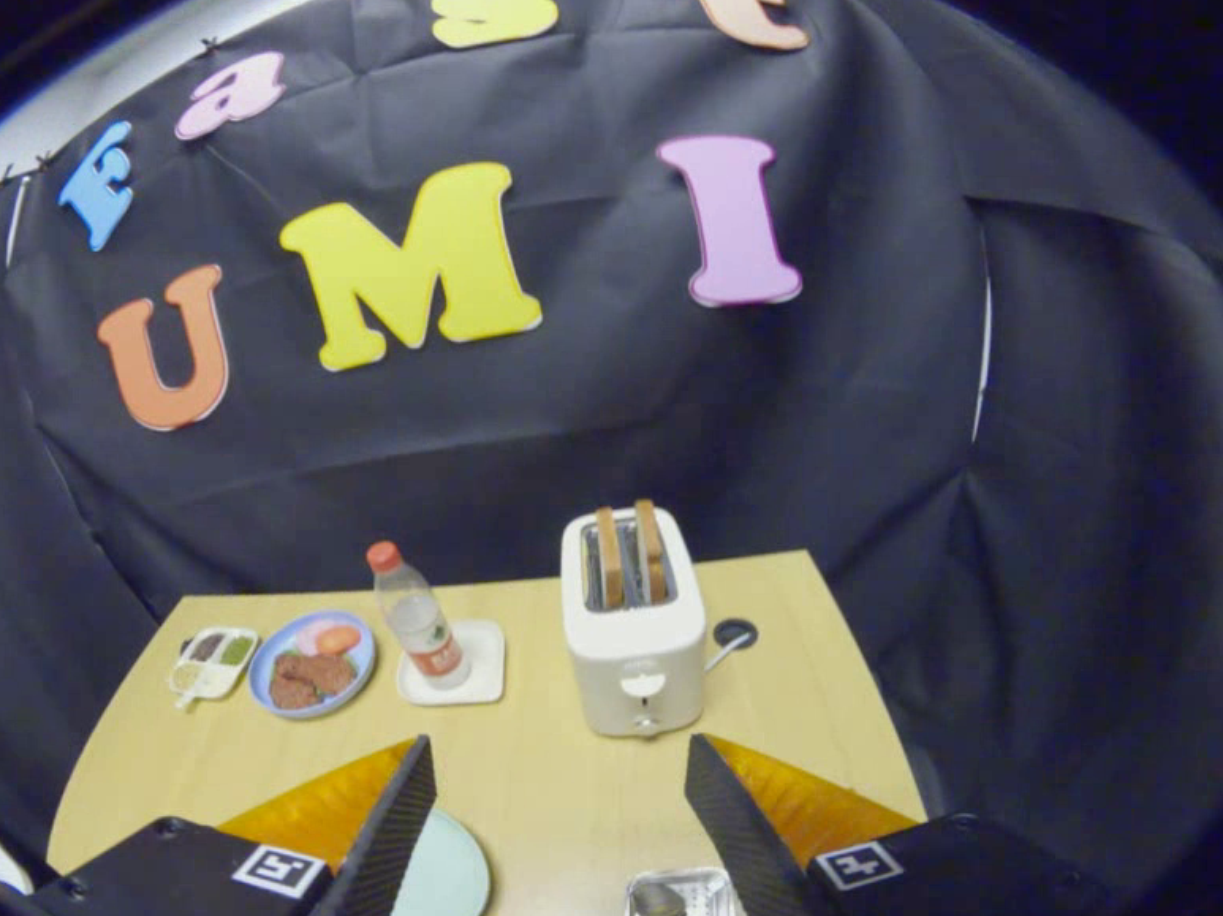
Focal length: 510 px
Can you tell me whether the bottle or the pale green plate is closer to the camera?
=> The pale green plate is nearer.
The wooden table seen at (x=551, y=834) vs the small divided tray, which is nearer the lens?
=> The wooden table is closest.
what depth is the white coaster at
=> Roughly 0.58m from the viewpoint.
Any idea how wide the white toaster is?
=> roughly 0.12m
